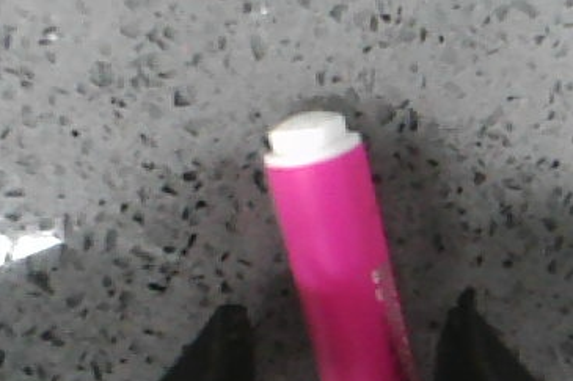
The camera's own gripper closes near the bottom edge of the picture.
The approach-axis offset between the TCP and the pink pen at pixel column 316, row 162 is 0.7 cm.
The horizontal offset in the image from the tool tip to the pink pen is 0.5 cm left.
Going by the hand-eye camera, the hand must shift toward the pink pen up.
